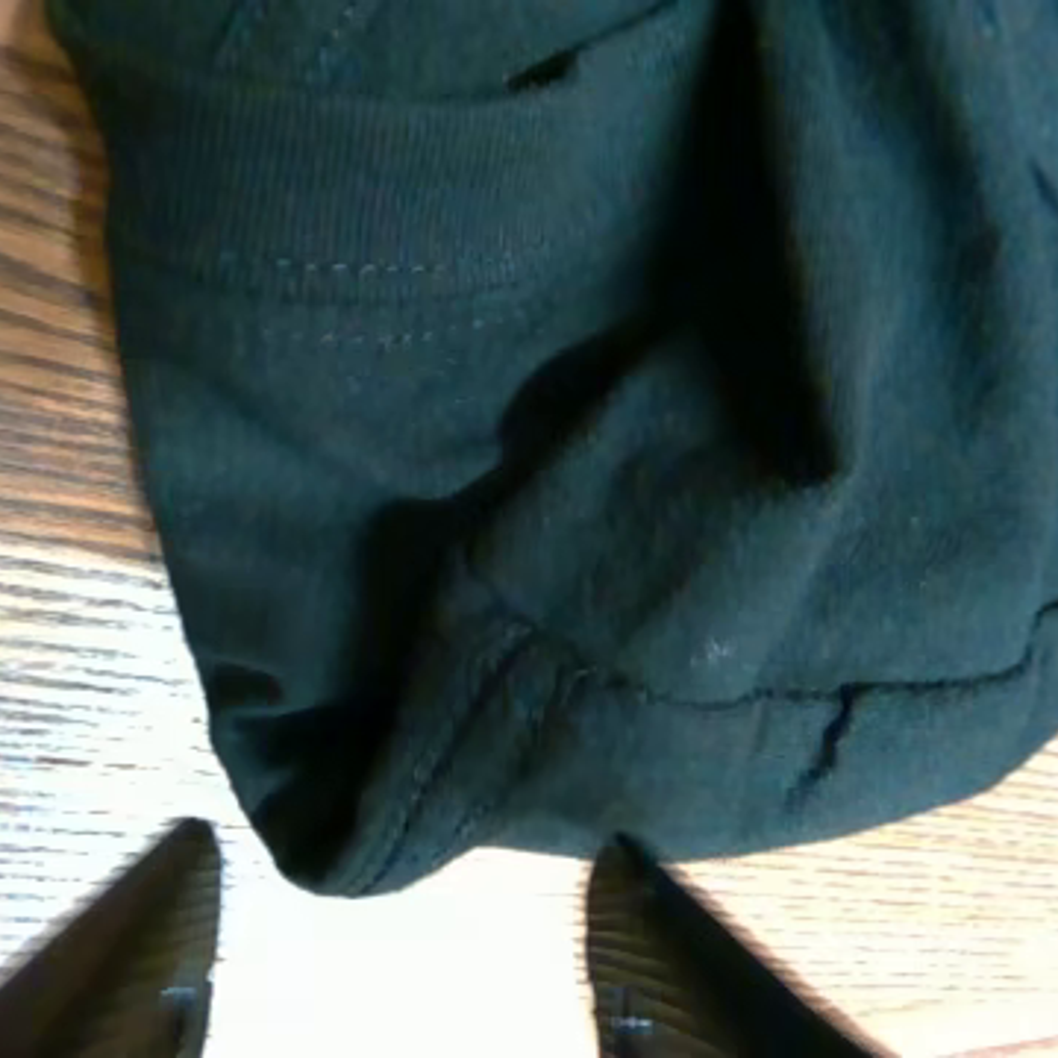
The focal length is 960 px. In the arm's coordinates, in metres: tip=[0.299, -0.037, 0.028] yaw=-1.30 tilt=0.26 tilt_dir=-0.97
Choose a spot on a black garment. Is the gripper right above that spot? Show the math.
Black garment: pixel (739, 348)
Where the gripper would land: (363, 754)
Offset right in the picture ~ 0.047 m
Offset up in the picture ~ 0.045 m
Picture right, in the arm's axes = (cos(yaw), sin(yaw)) = (cos(-1.30), sin(-1.30)) = (0.267, -0.964)
Picture up, in the arm's axes = (-sin(yaw), cos(yaw)) = (0.964, 0.267)
Move = offset right * picture right + offset up * picture up = 0.047 * (0.267, -0.964) + 0.045 * (0.964, 0.267) = (0.056, -0.033) m
New position = tip + move = (0.299, -0.037) + (0.056, -0.033) = (0.355, -0.070) m
Distance to move = sqrt(0.056**2 + (-0.033)**2) = 0.065 m
Lined up (within 0.02 m)? 0.065 >= 0.02, so no
